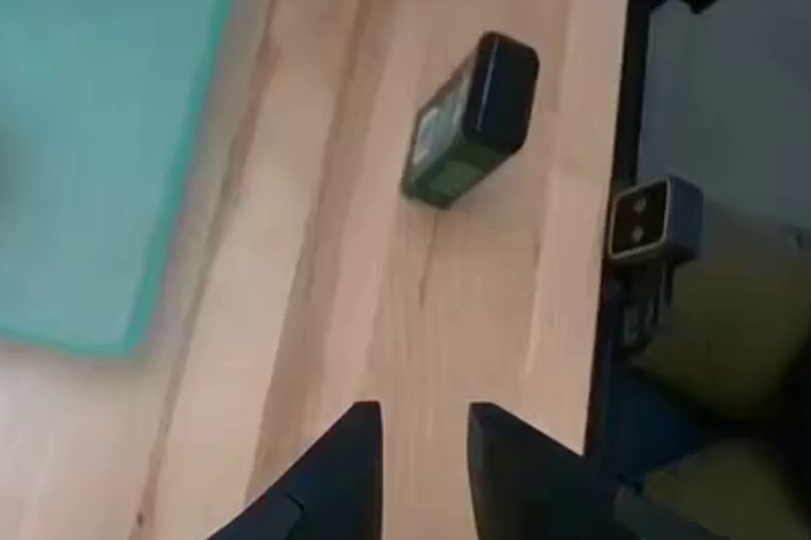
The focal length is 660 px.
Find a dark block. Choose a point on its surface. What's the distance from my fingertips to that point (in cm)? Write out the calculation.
Where the fingertips would meet: pixel (419, 437), depth ≈ 11.0 cm
Dark block: pixel (471, 90), depth ≈ 30.7 cm
Forward = object depth - fingertip depth = 30.7 - 11.0 = 19.7 cm
Right of the fingertips ≈ 4.3 cm
Down from the fingertips ≈ -12.7 cm
Total distance = √(forward² + right² + down²) = √(19.7² + 4.3² + (-12.7)²) = 23.8 cm
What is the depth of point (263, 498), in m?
0.072
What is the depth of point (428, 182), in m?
0.351
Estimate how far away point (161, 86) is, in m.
0.339
